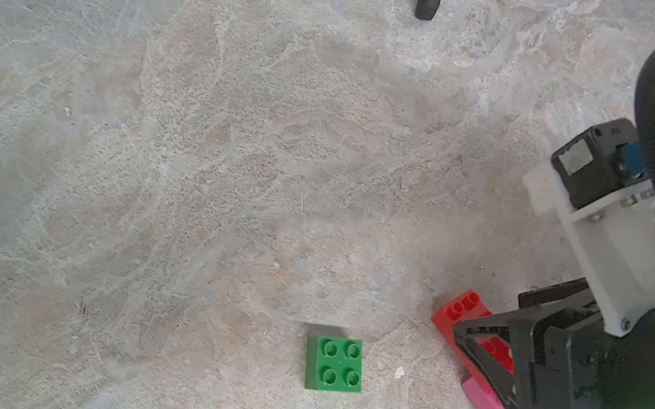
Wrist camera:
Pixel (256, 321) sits 27.8 cm from the camera.
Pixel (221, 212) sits 29.0 cm from the camera.
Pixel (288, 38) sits 34.8 cm from the camera.
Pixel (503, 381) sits 27.1 cm from the camera.
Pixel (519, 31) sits 44.9 cm from the camera.
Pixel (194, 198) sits 28.6 cm from the camera.
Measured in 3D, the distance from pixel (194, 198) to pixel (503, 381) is 22.0 cm.
